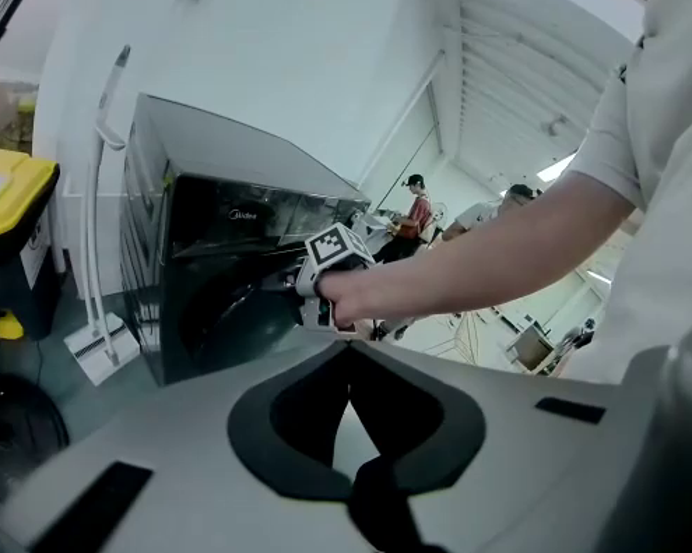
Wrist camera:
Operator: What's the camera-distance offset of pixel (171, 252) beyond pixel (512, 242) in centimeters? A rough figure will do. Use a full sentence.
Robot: Pixel (171, 252) is more remote from the camera than pixel (512, 242) by 6cm.
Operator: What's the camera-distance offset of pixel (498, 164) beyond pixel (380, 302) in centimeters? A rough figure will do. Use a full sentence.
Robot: Pixel (498, 164) is more remote from the camera than pixel (380, 302) by 314cm.
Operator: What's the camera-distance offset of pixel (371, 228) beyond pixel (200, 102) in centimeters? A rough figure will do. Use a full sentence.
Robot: Pixel (371, 228) is more remote from the camera than pixel (200, 102) by 121cm.
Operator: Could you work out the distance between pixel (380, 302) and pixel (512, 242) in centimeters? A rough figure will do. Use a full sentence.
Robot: The Euclidean distance from pixel (380, 302) to pixel (512, 242) measures 17cm.
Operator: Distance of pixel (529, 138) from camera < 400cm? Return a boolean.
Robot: True
